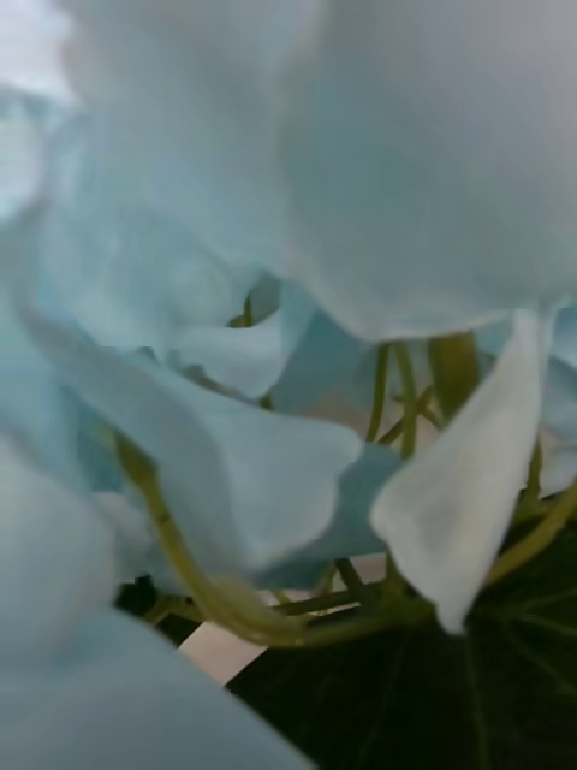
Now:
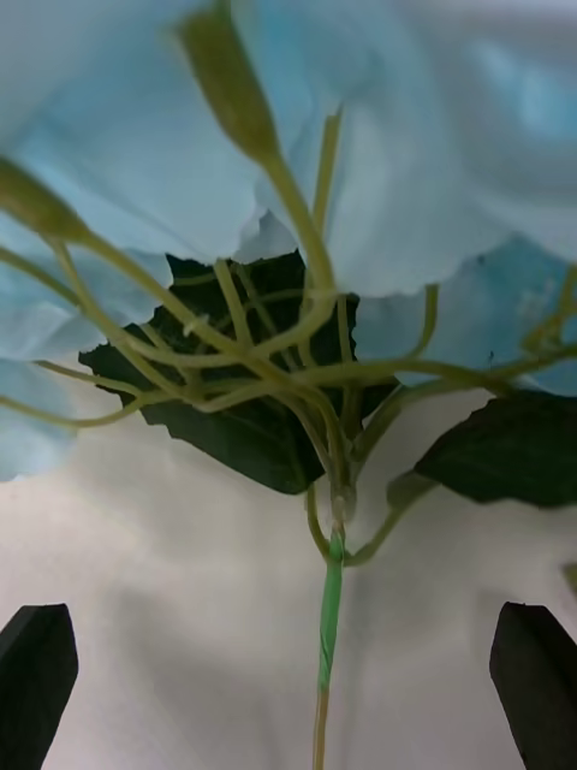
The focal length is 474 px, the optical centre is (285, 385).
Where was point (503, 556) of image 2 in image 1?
out of view
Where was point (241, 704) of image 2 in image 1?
out of view
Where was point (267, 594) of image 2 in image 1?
out of view
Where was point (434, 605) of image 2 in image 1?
out of view
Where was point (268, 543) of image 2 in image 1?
out of view
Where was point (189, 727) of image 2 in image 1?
out of view
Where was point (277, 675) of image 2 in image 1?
out of view
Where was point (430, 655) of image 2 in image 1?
out of view
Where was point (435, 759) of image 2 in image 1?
out of view
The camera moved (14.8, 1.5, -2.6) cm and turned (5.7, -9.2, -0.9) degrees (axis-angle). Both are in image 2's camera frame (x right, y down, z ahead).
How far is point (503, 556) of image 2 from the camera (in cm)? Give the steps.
Match in image 1: out of view, so can't triangulate
Estimated depth: about 11.9 cm
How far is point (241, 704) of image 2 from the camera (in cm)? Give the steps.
Match in image 1: out of view, so can't triangulate
Estimated depth: about 13.3 cm
